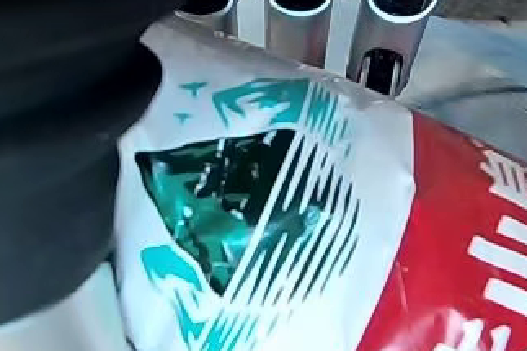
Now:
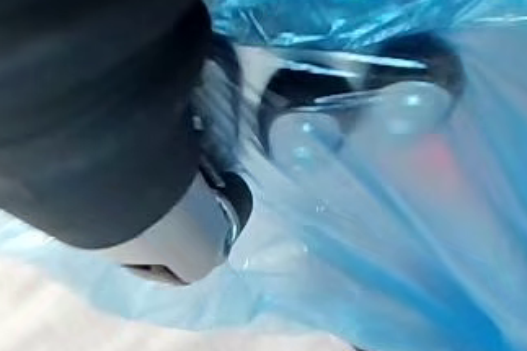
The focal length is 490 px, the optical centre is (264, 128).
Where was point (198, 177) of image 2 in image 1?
on the gripper
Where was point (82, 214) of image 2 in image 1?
on the gripper
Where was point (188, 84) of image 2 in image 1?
on the gripper
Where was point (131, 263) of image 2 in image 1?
on the gripper
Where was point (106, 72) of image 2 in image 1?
on the gripper
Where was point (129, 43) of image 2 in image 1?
on the gripper
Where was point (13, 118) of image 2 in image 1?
on the gripper
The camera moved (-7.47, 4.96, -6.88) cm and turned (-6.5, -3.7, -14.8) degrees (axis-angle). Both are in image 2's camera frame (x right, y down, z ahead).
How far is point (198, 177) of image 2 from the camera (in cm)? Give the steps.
Same point in image 1: it moves with the camera, so can't triangulate
Estimated depth ≈ 10.0 cm
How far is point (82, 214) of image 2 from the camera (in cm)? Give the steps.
Same point in image 1: it moves with the camera, so can't triangulate
Estimated depth ≈ 8.2 cm
